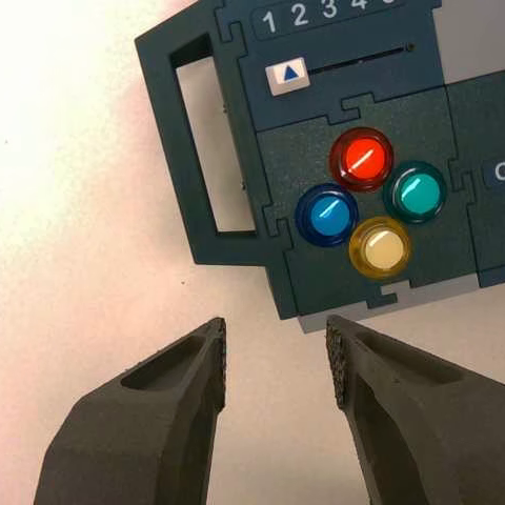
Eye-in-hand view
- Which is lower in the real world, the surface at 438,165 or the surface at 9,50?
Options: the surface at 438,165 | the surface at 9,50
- the surface at 9,50
